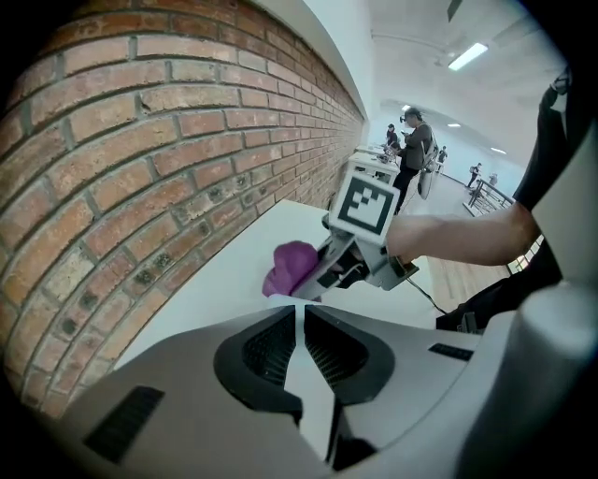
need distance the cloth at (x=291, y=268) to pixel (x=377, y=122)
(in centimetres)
~434.9 centimeters
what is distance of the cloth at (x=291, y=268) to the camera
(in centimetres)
~20.9 centimeters
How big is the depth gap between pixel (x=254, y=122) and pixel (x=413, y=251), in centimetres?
~18.5 centimeters
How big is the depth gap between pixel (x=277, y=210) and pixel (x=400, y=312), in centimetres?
~28.2 centimeters
